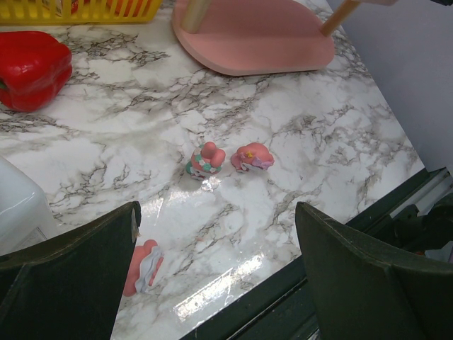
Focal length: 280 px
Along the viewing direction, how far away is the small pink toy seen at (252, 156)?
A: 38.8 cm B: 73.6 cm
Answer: A
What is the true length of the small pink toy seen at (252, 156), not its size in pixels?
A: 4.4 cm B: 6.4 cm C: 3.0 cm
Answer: B
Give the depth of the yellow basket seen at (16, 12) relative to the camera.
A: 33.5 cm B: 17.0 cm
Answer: A
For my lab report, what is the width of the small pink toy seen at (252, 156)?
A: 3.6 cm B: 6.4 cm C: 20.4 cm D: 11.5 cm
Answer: A
